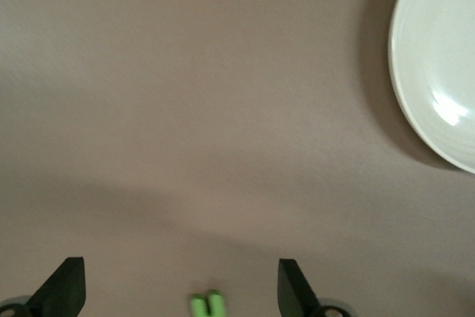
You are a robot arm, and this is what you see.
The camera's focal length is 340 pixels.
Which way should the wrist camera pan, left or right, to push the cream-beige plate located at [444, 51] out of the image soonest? left
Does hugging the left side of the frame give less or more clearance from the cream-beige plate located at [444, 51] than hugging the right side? more
